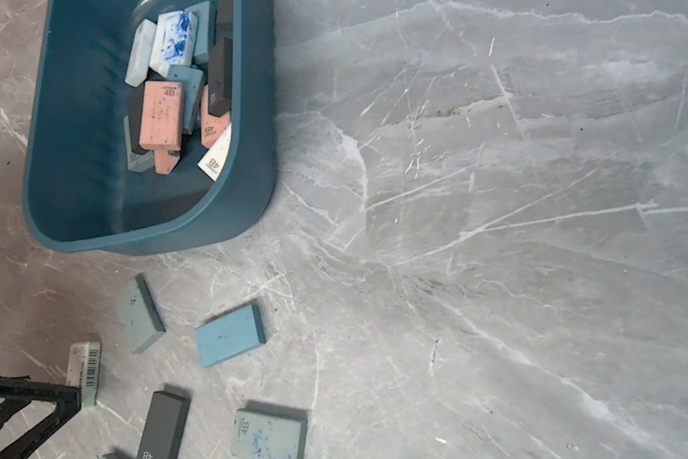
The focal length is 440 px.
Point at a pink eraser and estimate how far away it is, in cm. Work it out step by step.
Location: (163, 95)
Edge pixels: (159, 151), (164, 82)
Size in pixels = √((164 − 159)² + (151 − 82)²) = 69 px
True size ≈ 4.6 cm
Depth = focal length × true size ÷ size in pixels = 440 × 4.6 ÷ 69 = 29.3 cm
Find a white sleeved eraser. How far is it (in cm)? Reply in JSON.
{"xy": [145, 35], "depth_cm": 35.2}
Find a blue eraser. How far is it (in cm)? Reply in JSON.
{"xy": [233, 333], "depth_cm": 28.2}
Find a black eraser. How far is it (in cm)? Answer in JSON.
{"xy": [167, 413], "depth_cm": 28.5}
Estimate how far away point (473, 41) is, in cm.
28.2
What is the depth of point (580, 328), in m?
0.228
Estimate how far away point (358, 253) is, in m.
0.276
